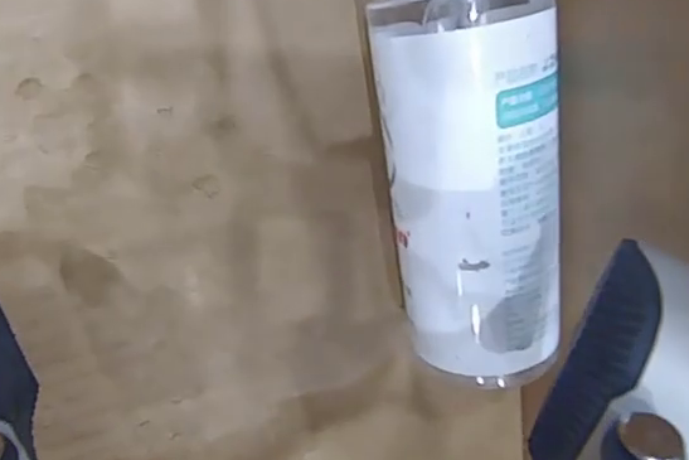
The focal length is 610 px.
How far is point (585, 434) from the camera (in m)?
0.085
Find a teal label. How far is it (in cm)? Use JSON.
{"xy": [520, 105], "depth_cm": 12.9}
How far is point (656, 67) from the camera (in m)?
0.110
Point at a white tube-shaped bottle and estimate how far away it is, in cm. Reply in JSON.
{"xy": [464, 27], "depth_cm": 12.2}
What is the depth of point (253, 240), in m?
0.165
